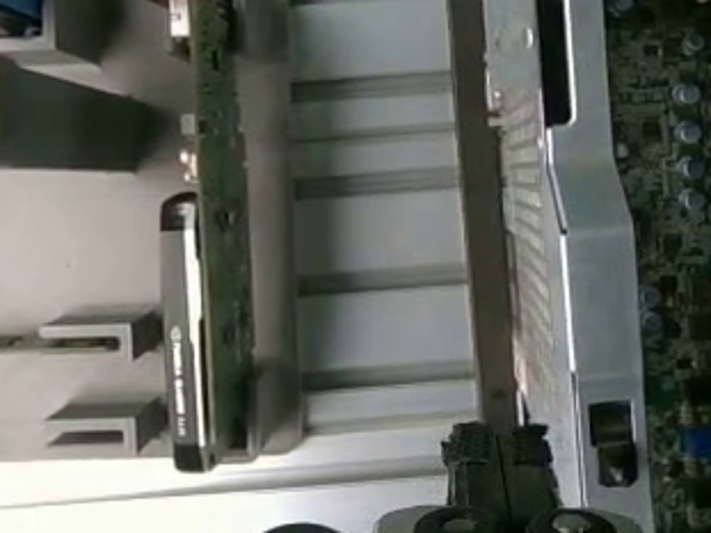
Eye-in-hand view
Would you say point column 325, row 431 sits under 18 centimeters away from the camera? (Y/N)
N

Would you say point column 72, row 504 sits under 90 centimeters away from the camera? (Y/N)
Y

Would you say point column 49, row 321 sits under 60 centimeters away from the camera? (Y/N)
Y

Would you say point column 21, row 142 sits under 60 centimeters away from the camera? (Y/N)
Y

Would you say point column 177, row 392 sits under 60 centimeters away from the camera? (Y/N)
Y

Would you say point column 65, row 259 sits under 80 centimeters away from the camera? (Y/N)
Y

